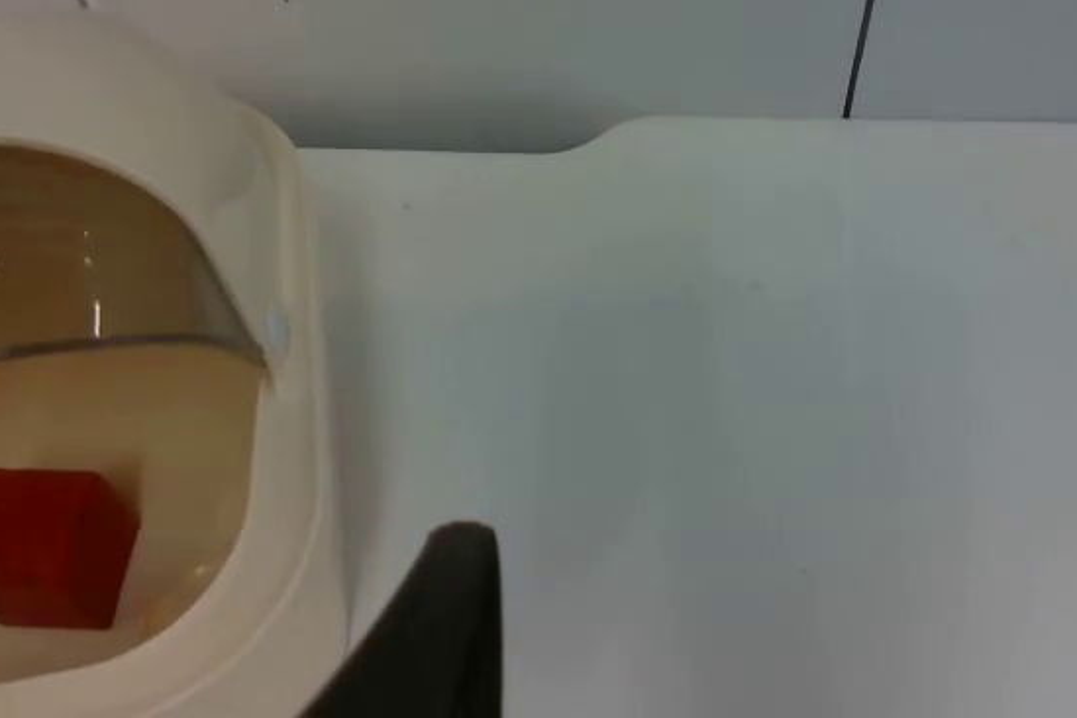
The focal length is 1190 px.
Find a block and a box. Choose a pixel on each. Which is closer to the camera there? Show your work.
Block: pixel (44, 548), depth ≈ 48.2 cm
Box: pixel (303, 426), depth ≈ 40.5 cm
Comparison: 40.5 < 48.2
Closer to the camera: box
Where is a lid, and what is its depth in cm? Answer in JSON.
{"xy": [87, 269], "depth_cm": 34.5}
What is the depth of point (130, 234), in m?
0.351
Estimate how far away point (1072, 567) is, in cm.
50.1
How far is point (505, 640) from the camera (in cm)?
49.8
